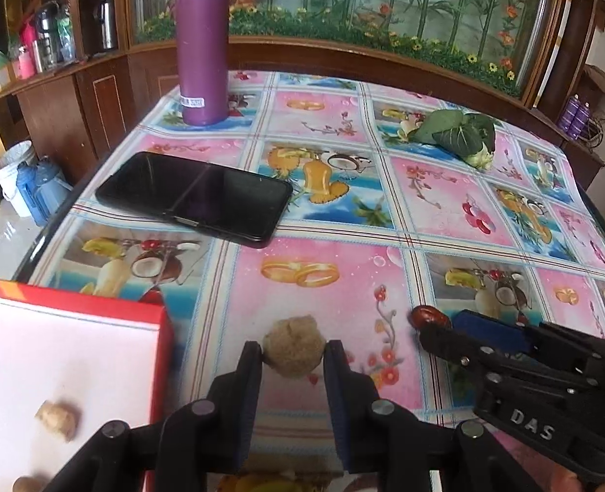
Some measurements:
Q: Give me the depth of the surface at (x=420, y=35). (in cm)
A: 95.4 cm.
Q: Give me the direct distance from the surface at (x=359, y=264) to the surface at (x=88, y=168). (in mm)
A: 1493 mm.
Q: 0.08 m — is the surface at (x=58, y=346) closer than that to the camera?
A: Nope.
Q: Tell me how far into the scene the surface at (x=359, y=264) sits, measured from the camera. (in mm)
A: 219 mm.
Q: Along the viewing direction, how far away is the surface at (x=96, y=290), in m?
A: 0.177 m.
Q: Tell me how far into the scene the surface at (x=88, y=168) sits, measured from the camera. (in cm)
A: 116.5 cm.
